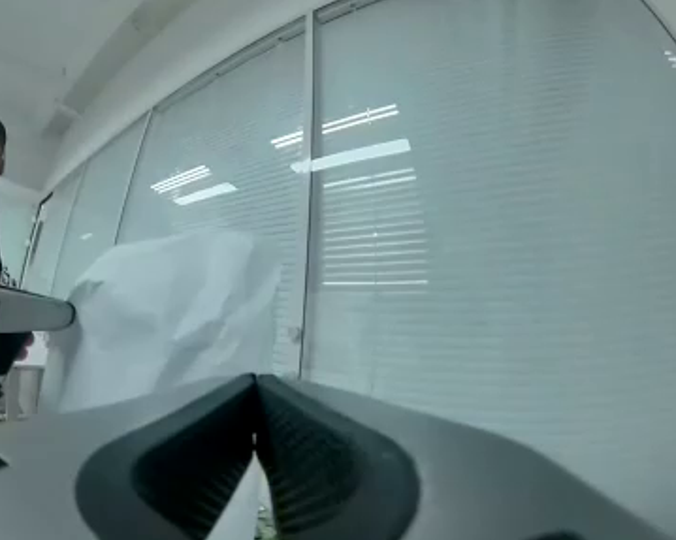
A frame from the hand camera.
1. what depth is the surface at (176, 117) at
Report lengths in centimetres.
It's roughly 117.4 cm from the lens.
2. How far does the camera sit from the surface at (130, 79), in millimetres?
Roughly 1667 mm.
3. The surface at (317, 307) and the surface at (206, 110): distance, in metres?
About 1.045 m, straight-line.
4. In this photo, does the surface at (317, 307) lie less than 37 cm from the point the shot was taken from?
no
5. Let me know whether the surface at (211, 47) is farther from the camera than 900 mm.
yes
